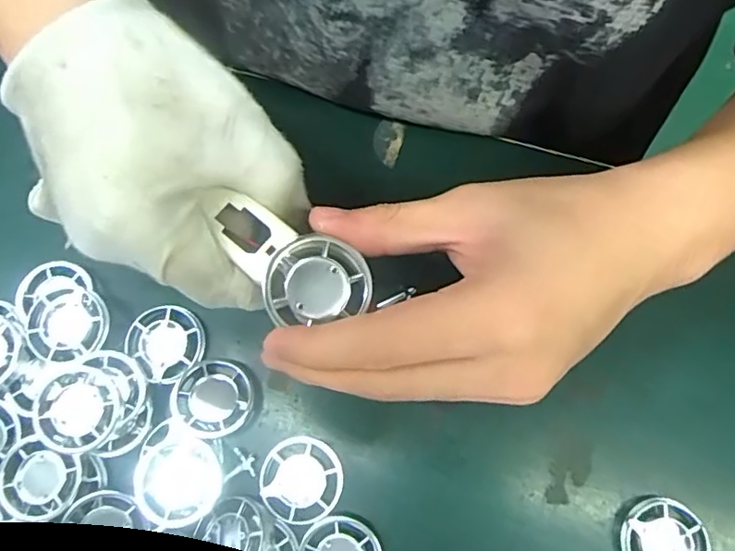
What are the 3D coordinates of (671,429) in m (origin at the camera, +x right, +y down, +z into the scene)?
(0.150, 0.076, 0.280)

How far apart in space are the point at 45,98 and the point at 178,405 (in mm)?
150

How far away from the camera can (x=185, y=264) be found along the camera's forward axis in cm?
19.3

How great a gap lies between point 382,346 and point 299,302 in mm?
41

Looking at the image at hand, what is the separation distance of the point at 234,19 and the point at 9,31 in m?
0.12

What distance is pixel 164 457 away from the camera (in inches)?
10.46

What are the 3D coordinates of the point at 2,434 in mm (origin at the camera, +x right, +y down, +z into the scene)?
(-179, 78, 278)

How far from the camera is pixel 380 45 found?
0.26 metres

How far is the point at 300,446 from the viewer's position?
27.4cm

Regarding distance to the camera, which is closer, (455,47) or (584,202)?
(584,202)

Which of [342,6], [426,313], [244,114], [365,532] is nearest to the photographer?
[426,313]

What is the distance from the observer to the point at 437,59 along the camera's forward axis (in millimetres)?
272

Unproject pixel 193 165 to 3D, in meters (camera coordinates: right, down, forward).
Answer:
(-0.059, -0.037, 0.191)

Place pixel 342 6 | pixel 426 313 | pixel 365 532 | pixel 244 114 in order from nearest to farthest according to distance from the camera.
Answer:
pixel 426 313 → pixel 244 114 → pixel 342 6 → pixel 365 532

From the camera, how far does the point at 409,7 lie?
0.816 ft

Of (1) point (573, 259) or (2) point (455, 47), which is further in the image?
(2) point (455, 47)

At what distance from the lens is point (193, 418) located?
0.27m

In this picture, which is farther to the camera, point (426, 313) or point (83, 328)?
point (83, 328)

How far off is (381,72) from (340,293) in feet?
0.42

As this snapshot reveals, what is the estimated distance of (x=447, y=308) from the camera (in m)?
0.17

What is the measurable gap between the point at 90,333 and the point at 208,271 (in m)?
0.12

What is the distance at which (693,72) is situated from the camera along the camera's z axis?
382 mm

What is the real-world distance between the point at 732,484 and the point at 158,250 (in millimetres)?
286
